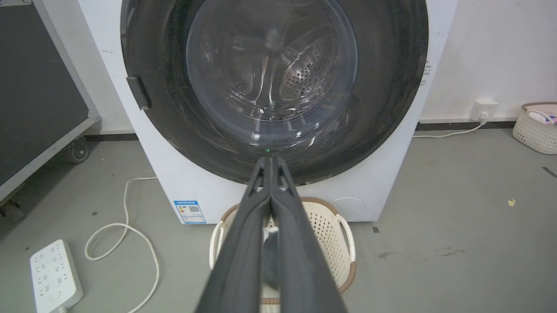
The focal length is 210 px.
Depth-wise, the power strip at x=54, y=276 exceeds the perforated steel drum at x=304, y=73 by 5.7 in.
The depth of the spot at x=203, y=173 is 20.8 in.
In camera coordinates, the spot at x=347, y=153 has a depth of 16.7 in.
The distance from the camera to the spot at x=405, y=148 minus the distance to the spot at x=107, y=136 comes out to -26.9 in.
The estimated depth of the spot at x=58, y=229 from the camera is 28.3 in.
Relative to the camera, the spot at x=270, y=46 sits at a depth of 15.0 in.
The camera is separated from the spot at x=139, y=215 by 29.2 in.
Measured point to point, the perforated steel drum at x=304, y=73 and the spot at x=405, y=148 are 11.1 in apart.
